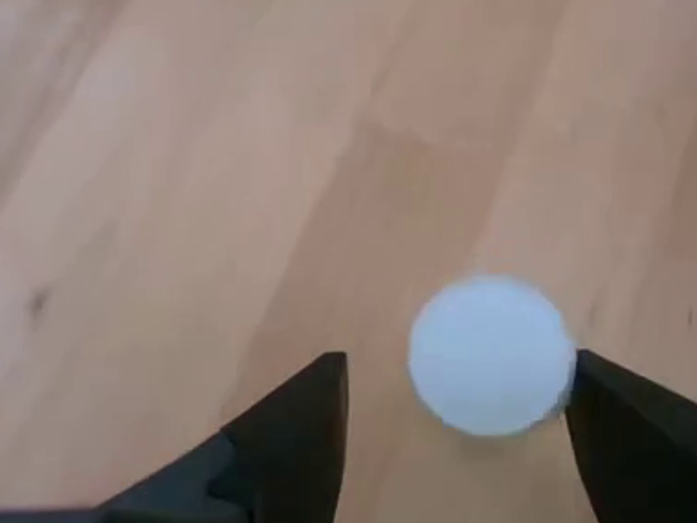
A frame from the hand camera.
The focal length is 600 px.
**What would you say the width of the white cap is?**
2.6 centimeters

